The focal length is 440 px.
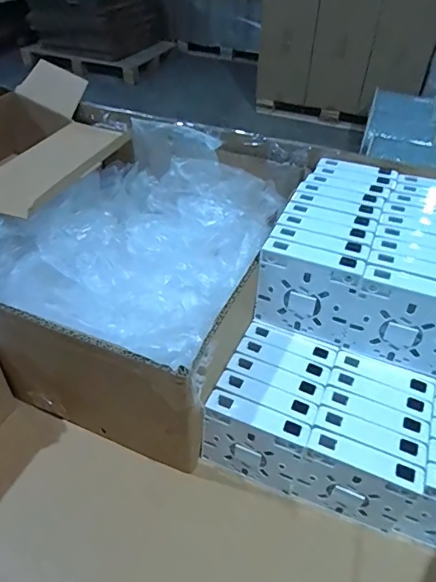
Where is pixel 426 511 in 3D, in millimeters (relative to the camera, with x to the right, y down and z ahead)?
(161, 170, 336)

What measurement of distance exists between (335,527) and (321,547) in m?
0.02

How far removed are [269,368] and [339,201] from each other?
0.18 meters

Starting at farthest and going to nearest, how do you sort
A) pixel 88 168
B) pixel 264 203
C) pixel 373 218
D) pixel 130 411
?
pixel 264 203 → pixel 88 168 → pixel 373 218 → pixel 130 411

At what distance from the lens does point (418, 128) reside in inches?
89.63

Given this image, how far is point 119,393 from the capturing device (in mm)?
355

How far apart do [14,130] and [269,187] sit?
0.35 m

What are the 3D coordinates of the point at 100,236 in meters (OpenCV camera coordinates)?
(-0.122, -0.056, 0.452)

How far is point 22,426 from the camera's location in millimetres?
428

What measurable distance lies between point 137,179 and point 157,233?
0.15m

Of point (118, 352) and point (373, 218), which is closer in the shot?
point (118, 352)

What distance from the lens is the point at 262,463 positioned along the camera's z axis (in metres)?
0.37

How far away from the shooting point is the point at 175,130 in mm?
526

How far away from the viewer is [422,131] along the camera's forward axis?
226.5 centimetres

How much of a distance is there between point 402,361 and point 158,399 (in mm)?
218

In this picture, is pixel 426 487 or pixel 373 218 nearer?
pixel 426 487

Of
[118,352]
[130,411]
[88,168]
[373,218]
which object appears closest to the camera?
[118,352]

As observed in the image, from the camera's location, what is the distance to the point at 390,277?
352 millimetres

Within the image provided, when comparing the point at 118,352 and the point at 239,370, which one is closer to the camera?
the point at 118,352

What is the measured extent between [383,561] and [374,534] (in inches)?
0.78

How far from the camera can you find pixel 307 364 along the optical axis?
1.283 feet

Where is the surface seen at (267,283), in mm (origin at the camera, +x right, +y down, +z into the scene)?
(45, -7, 395)

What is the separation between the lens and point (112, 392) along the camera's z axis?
358mm
